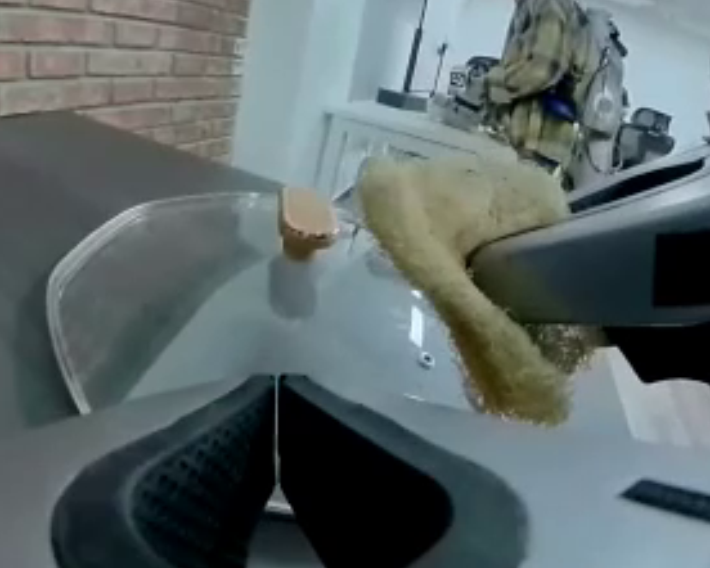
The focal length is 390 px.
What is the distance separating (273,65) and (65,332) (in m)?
1.006

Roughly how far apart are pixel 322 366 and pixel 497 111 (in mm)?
1222

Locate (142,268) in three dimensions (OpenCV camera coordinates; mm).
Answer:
(-146, -6, 247)

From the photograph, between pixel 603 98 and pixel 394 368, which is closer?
pixel 394 368

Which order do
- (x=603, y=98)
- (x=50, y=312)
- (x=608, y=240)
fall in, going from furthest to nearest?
(x=603, y=98) > (x=50, y=312) > (x=608, y=240)

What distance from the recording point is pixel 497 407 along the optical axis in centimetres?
13.6

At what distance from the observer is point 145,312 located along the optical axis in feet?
0.712

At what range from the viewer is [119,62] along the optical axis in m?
0.580

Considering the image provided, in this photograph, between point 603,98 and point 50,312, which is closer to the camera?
point 50,312

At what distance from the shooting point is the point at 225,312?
240 mm

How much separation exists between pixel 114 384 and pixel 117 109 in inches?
27.81

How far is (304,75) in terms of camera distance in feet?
3.191

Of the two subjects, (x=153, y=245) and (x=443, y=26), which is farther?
(x=443, y=26)

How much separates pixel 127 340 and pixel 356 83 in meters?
1.585

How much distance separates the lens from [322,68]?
3.450 feet

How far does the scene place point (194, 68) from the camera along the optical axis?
2.590 feet

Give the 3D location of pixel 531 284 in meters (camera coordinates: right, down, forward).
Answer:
(0.053, 0.001, 0.117)

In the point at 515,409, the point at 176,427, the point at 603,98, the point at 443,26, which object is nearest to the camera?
the point at 176,427

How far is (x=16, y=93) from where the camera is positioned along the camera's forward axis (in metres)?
0.416

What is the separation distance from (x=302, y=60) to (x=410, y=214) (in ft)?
3.329

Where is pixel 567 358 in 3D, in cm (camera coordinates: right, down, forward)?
(6.8, 2.6, 12.6)

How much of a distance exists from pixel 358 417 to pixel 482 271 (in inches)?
2.49

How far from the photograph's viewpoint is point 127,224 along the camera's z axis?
279mm
